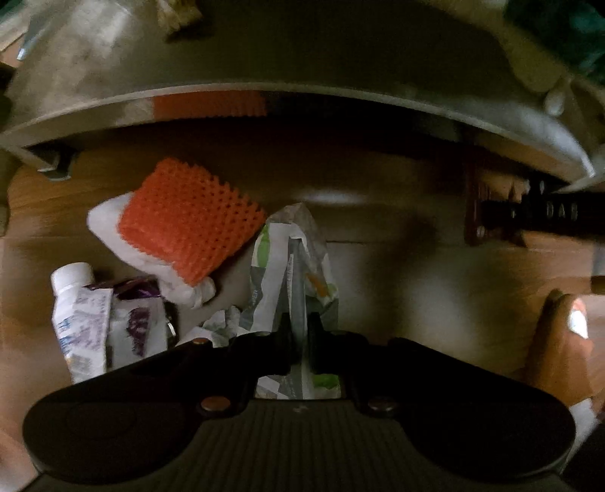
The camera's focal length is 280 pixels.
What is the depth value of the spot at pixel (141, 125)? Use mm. 233 mm
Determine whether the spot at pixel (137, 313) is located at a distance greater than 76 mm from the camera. Yes
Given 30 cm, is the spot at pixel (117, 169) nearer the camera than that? Yes
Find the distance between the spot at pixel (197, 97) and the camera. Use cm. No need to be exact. 14 cm
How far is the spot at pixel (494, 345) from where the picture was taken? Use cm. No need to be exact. 25 cm
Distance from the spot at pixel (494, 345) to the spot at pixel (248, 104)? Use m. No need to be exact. 0.33 m
